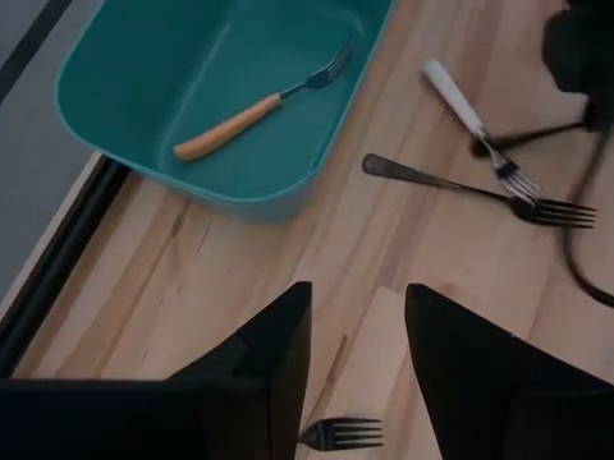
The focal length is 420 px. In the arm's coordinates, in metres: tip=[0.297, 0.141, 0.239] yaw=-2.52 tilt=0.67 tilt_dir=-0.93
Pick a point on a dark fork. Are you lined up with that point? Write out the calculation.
Dark fork: pixel (554, 212)
Going straight down, the gripper lands at: (348, 350)
Error right in the image ~ 0.191 m
Error up in the image ~ 0.120 m
Image right, in the arm's axes = (cos(yaw), sin(yaw)) = (cos(-2.52), sin(-2.52)) = (-0.813, -0.582)
Image up, in the arm's axes = (-sin(yaw), cos(yaw)) = (0.582, -0.813)
Move = error right * image right + error up * image up = 0.191 * (-0.813, -0.582) + 0.120 * (0.582, -0.813) = (-0.085, -0.209) m
Target = tip + move = (0.297, 0.141) + (-0.085, -0.209) = (0.212, -0.068) m
Length of the move = sqrt((-0.085)**2 + (-0.209)**2) = 0.226 m
Lined up (within 0.02 m)? 0.226 >= 0.02, so no
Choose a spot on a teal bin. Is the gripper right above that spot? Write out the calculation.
Teal bin: pixel (177, 61)
Going straight down, the gripper lands at: (348, 350)
Error right in the image ~ -0.153 m
Error up in the image ~ 0.252 m
Image right, in the arm's axes = (cos(yaw), sin(yaw)) = (cos(-2.52), sin(-2.52)) = (-0.813, -0.582)
Image up, in the arm's axes = (-sin(yaw), cos(yaw)) = (0.582, -0.813)
Move = error right * image right + error up * image up = -0.153 * (-0.813, -0.582) + 0.252 * (0.582, -0.813) = (0.271, -0.116) m
Target = tip + move = (0.297, 0.141) + (0.271, -0.116) = (0.568, 0.025) m
Length of the move = sqrt(0.271**2 + (-0.116)**2) = 0.295 m
Lined up (within 0.02 m)? 0.295 >= 0.02, so no
